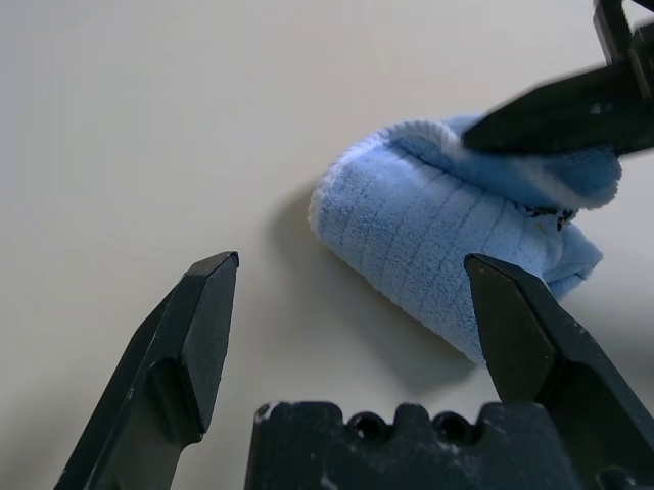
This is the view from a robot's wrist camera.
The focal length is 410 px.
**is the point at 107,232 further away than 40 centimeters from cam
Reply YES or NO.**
NO

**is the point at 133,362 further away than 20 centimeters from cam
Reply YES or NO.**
NO

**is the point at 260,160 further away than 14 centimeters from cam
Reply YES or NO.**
YES

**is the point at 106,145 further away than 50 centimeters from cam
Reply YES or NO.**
NO

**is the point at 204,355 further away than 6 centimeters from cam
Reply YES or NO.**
YES

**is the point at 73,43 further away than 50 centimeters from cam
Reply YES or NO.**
NO

